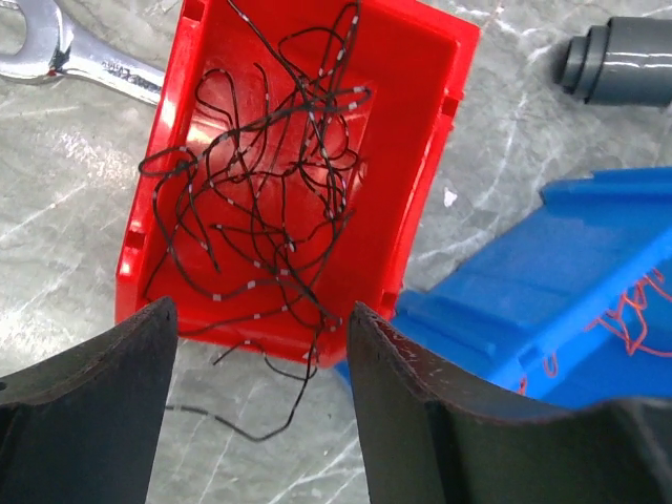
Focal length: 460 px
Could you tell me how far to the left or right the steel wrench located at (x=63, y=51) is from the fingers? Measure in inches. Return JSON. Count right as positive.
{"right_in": -4.1}
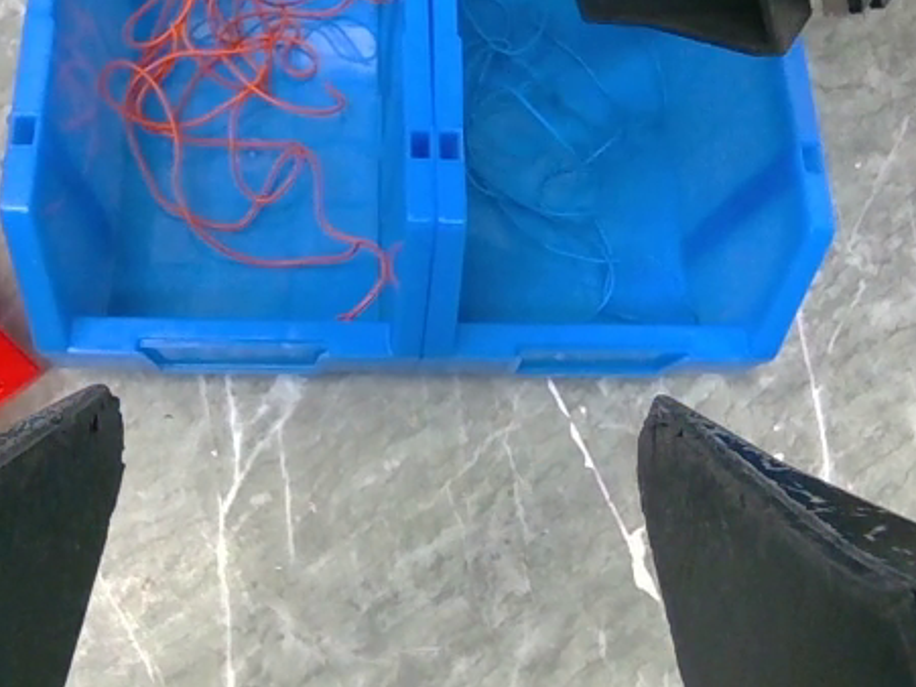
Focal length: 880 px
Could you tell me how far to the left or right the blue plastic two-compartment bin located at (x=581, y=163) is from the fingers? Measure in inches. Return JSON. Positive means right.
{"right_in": 3.5}
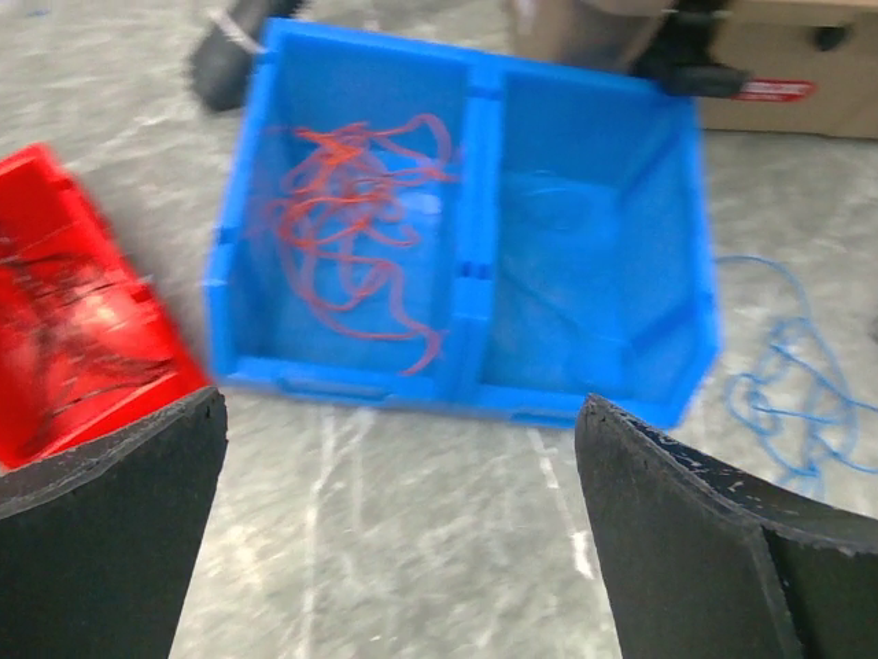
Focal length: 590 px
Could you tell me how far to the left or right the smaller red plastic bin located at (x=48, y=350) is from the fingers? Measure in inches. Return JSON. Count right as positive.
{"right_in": -10.0}
